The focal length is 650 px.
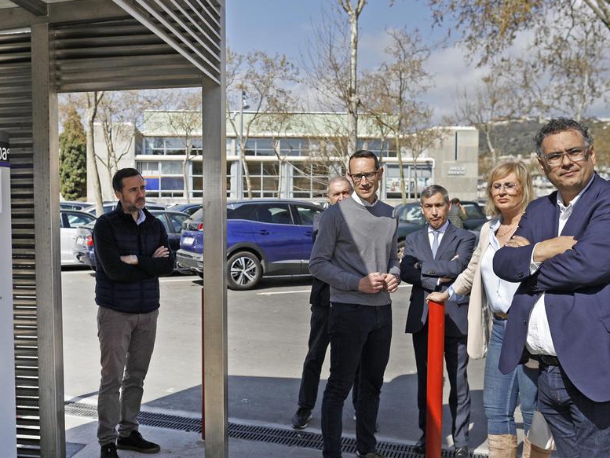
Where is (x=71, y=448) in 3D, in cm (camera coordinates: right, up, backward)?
(-160, -151, -435)

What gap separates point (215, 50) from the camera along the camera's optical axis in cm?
352

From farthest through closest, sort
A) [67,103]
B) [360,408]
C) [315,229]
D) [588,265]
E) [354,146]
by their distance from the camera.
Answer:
[67,103]
[354,146]
[315,229]
[360,408]
[588,265]

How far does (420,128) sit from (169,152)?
18733 mm

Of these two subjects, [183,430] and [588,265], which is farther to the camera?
[183,430]

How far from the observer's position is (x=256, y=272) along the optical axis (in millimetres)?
12318

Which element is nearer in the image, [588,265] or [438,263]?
[588,265]

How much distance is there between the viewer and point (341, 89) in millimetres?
18381

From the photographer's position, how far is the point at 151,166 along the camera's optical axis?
43000 mm

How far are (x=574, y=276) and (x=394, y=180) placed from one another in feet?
134

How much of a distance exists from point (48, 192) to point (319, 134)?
23.9 metres

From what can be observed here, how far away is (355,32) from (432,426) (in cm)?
1237

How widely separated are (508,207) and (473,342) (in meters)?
0.79

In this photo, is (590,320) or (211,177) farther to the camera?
(211,177)

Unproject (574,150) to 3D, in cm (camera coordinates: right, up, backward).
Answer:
(104, 30, -263)

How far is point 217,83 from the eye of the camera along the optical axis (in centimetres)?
350

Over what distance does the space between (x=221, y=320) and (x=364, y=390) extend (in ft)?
3.53

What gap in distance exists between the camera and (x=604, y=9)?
16253 millimetres

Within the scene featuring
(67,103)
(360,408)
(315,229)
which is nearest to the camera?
(360,408)

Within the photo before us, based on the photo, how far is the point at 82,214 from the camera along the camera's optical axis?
14895mm

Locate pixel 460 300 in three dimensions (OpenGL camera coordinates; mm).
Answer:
(1011, -469, -4362)

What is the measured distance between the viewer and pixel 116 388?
4.12 meters

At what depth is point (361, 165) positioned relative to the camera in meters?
3.87
